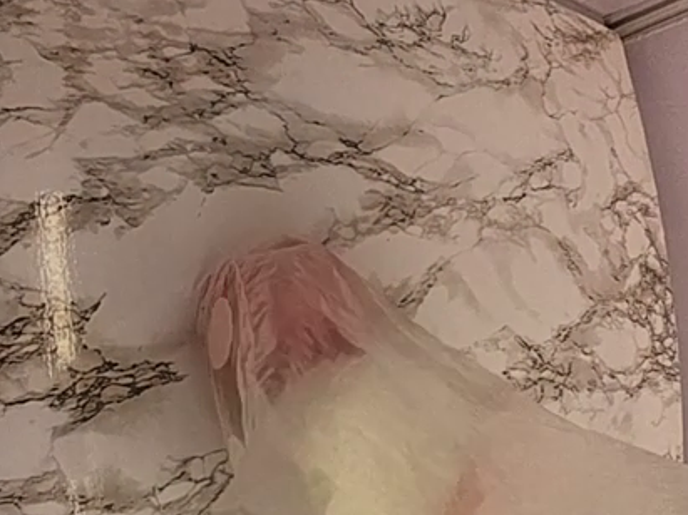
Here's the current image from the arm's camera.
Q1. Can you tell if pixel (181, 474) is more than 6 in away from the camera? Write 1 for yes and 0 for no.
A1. 1

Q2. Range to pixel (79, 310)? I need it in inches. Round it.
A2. Around 10 in.

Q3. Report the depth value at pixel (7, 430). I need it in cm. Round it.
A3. Its depth is about 23 cm.

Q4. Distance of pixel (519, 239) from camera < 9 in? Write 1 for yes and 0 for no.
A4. 0

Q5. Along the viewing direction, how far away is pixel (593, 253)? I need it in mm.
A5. 493 mm from the camera.

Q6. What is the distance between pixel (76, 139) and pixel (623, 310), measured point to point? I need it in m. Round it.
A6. 0.50 m

